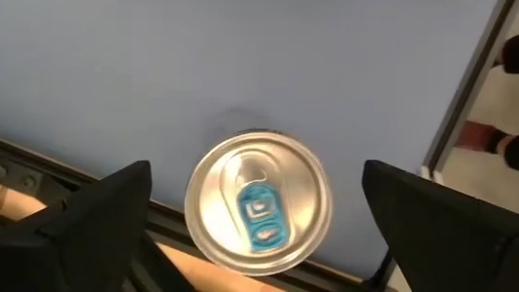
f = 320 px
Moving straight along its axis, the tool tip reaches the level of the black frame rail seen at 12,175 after 9.5 cm.
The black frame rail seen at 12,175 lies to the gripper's left.
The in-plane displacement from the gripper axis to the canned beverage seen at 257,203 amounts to 0.2 cm right and 2.2 cm down.
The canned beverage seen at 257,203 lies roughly 2.7 cm from the fingertips.
